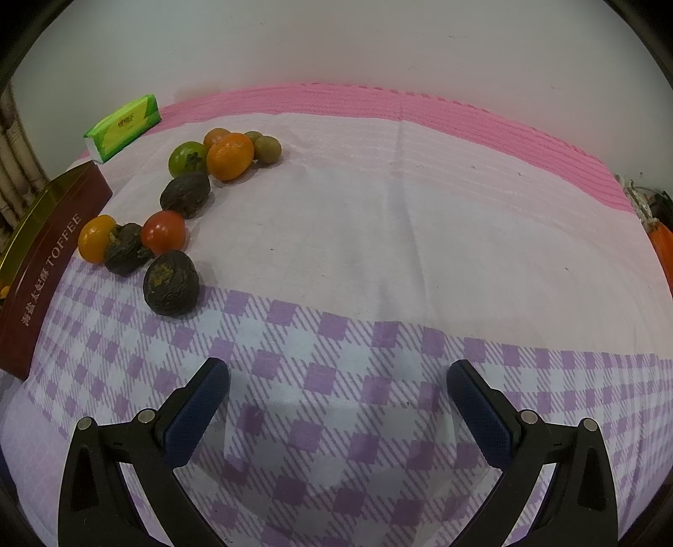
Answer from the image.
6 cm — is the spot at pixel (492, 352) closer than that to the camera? no
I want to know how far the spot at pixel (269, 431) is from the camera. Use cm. about 9.4 cm
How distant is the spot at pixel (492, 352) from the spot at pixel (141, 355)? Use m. about 0.187 m
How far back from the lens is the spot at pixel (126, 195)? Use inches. about 7.3 in
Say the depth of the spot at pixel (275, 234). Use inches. about 5.9 in
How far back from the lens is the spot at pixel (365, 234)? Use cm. about 15.0 cm
